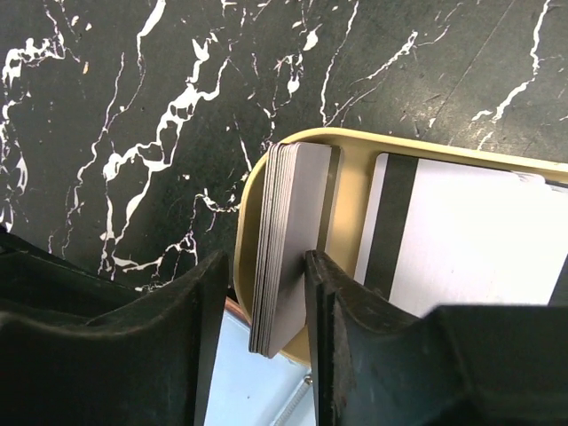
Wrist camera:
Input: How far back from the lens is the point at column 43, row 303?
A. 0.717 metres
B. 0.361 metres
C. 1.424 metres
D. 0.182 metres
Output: D
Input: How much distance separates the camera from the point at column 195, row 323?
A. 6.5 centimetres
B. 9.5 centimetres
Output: B
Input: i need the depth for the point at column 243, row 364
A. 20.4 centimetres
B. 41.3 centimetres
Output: A
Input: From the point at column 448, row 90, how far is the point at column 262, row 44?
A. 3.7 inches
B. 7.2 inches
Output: A
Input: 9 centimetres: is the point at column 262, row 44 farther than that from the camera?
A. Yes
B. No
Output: A
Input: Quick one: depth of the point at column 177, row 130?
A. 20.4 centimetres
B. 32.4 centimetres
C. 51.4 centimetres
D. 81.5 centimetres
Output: A
